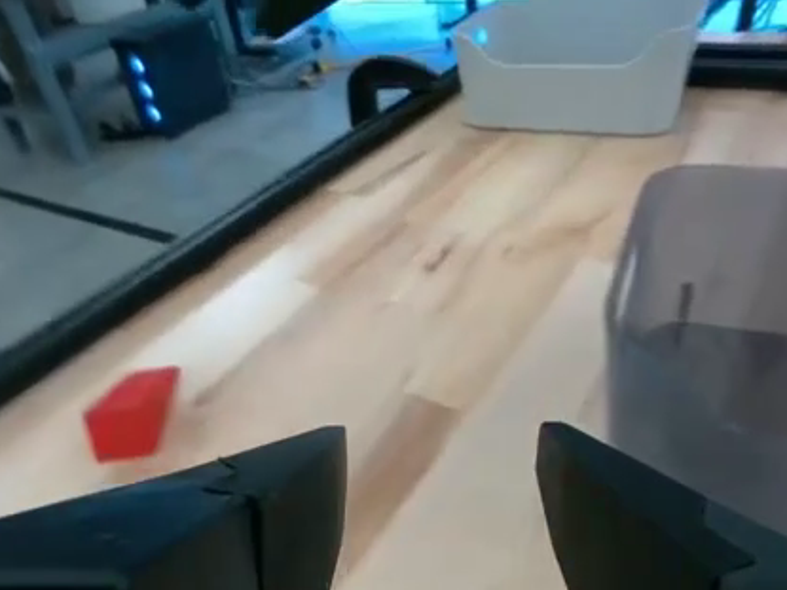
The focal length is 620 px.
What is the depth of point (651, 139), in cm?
49.6
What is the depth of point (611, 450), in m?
0.09
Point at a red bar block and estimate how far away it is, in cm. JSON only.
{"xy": [126, 416], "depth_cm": 28.9}
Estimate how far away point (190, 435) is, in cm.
29.9
